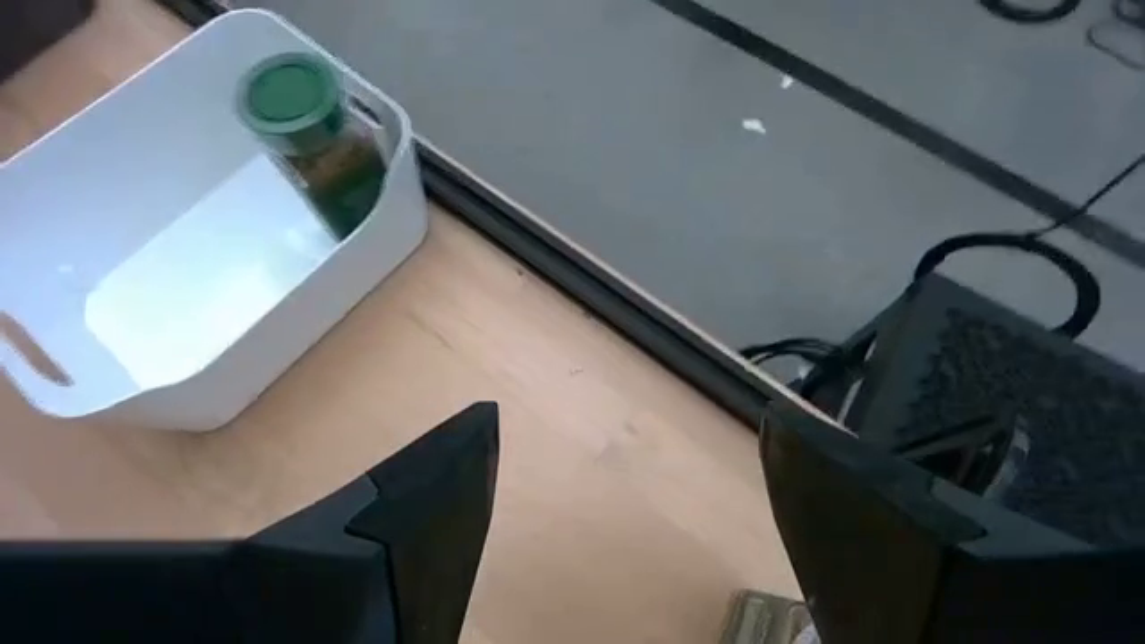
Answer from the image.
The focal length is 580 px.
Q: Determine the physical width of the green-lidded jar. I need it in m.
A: approximately 0.035m
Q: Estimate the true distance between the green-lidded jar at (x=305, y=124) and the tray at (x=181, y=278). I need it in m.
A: approximately 0.158m
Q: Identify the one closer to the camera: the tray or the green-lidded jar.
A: the green-lidded jar
